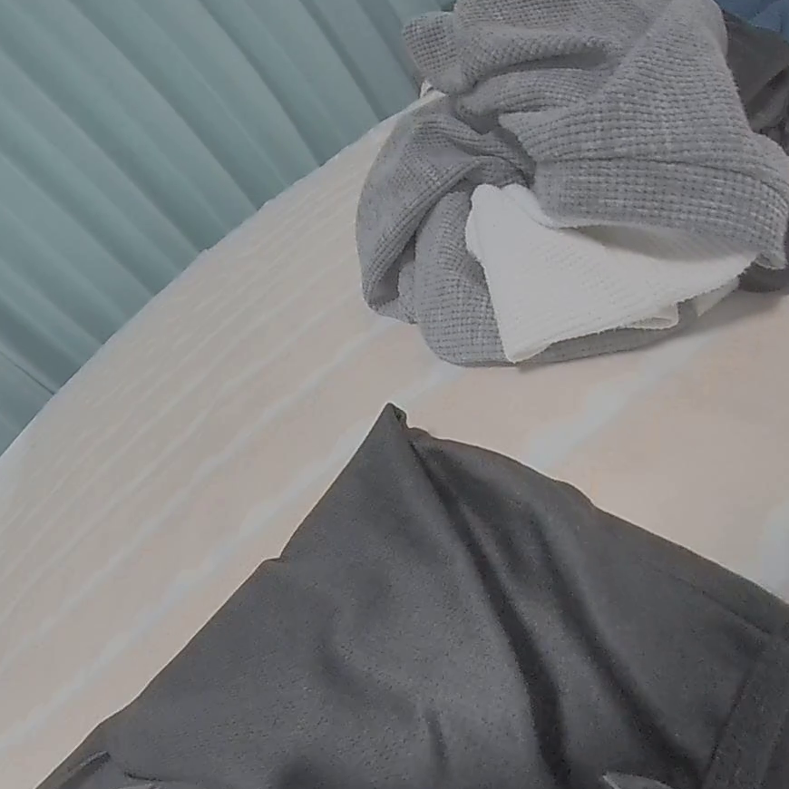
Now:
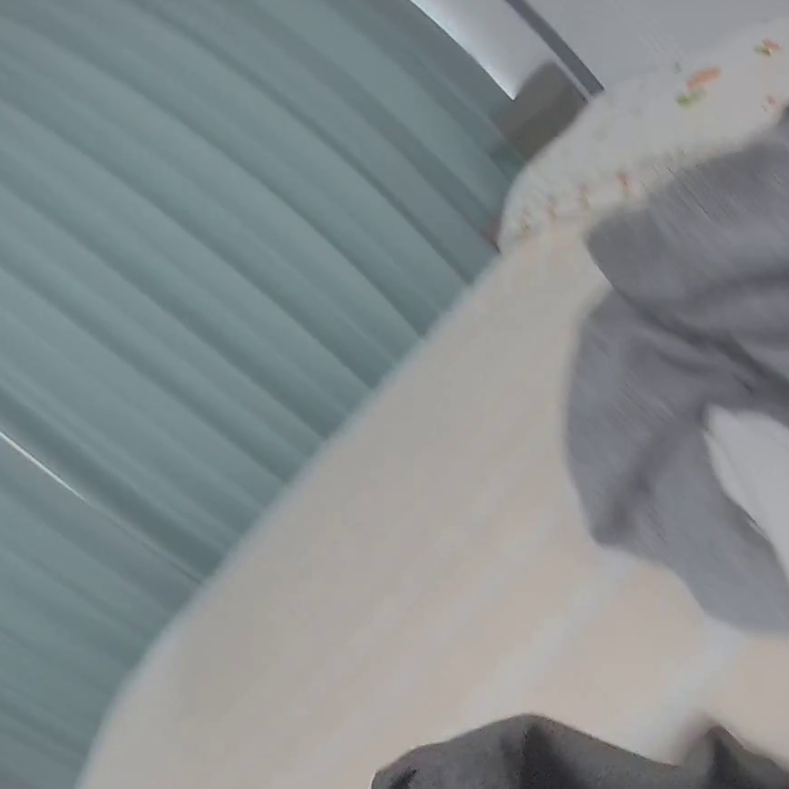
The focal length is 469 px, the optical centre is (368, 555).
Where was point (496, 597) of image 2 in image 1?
[282, 357]
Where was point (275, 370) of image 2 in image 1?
[163, 177]
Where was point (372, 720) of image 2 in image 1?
[158, 466]
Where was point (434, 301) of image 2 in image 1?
[346, 140]
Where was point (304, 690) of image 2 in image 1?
[113, 456]
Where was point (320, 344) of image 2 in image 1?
[216, 157]
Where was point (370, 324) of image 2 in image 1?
[273, 146]
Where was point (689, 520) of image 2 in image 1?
[432, 269]
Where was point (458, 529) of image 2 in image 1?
[275, 311]
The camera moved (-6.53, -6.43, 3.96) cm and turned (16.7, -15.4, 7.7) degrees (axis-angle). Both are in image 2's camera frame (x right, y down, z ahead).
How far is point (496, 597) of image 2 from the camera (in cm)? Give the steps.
Match in image 1: (282, 357)
Lens distortion: too large to triangulate
Depth by eye ~ 29.5 cm
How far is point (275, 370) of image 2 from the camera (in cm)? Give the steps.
Match in image 1: (163, 177)
Lens distortion: too large to triangulate
Depth by eye ~ 123.0 cm
